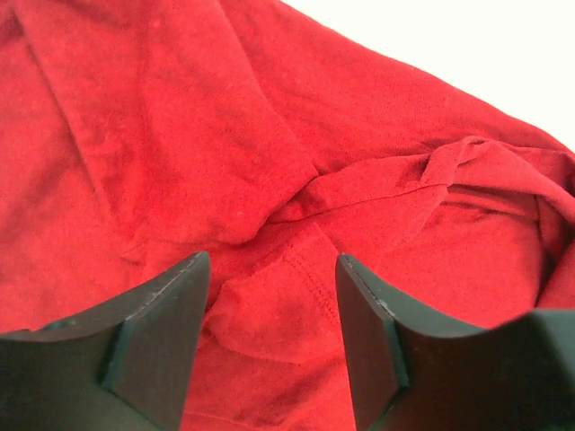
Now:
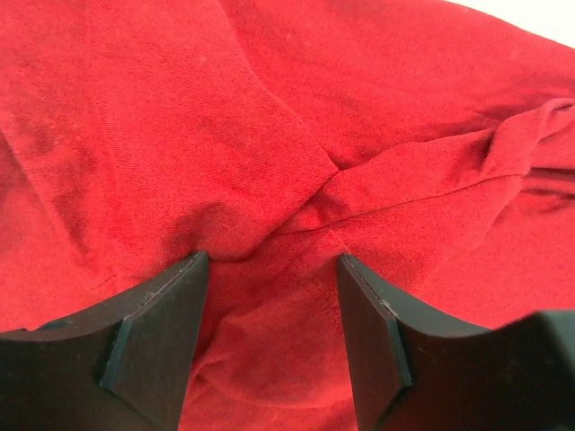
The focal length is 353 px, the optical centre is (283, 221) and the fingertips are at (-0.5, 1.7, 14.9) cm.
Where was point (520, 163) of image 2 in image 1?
[446, 177]
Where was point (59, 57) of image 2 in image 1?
[116, 74]
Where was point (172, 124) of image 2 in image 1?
[202, 129]
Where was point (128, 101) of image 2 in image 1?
[171, 111]
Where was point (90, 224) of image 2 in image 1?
[125, 201]
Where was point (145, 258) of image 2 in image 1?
[168, 231]
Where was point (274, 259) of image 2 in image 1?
[268, 241]
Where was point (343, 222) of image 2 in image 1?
[320, 214]
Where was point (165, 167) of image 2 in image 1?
[196, 161]
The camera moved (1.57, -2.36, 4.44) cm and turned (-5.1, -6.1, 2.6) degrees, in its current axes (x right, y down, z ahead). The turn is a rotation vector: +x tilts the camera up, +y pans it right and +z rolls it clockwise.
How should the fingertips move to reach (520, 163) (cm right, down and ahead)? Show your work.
Match in image 1: (446, 177)
Lens distortion: small
Without the rotation = (446, 177) rotated by (5.1, 6.1, -2.6) degrees = (494, 132)
Shift in y = 132 - 163 = -31 px
Pixels from centre = 132 - 221 = -89 px
Depth = (focal length * move down - pixels from centre * move ahead) / shift = (353 * (-2.36) - (-89) * 4.44) / (-31) = (-833.08 - (-395.16)) / (-31) = -437.92 / (-31) = 14.1 cm
Right of the camera = (x - centre x) * depth / focal length = (520 - 283) * 14.1 / 353 = 9.5 cm
Down from the camera = (y - centre y) * depth / focal length = (163 - 221) * 14.1 / 353 = -2.3 cm
Offset = (right, down, depth) - fingertips = (9.5, -2.3, 14.1) - (-0.5, 1.7, 14.9) = (10.0, -4.0, -0.8) cm
Would closing now pinch that exact spot? no
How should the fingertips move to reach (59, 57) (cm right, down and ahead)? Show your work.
Match in image 1: (116, 74)
Lens distortion: small
Without the rotation = (116, 74) rotated by (5.1, 6.1, -2.6) degrees = (147, 50)
Shift in x = 147 - 59 = 88 px
Pixels from centre = 147 - 283 = -136 px
Depth = (focal length * move right - pixels from centre * move ahead) / shift = (353 * 1.57 - (-136) * 4.44) / 88 = (554.21 - (-603.84)) / 88 = 1158.05 / 88 = 13.2 cm
Right of the camera ≈ -8.5 cm
Down from the camera ≈ -6.3 cm
Offset = (right, down, depth) - fingertips = (-8.5, -6.3, 13.2) - (-0.5, 1.7, 14.9) = (-8.0, -8.0, -1.7) cm
Would closing now pinch that exact spot? no
